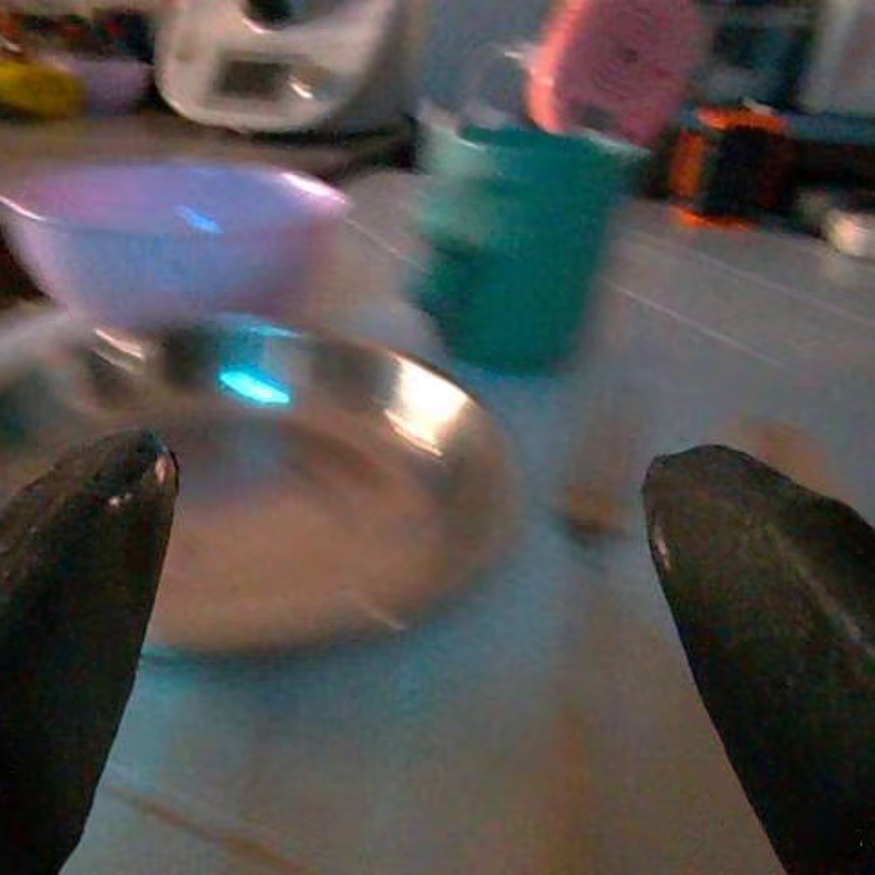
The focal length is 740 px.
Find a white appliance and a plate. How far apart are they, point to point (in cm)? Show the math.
White appliance: at (243, 64), depth ≈ 83.8 cm
Plate: at (349, 482), depth ≈ 22.4 cm
Difference in the image plane ≈ 44.4 cm
Depth difference = 83.8 − 22.4 = 61.4 cm
Total distance = √(difference in the image plane² + depth difference²) = √(44.4² + 61.4²) = 75.8 cm
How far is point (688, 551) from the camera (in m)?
0.09
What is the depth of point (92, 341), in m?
0.24
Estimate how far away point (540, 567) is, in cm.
19.3
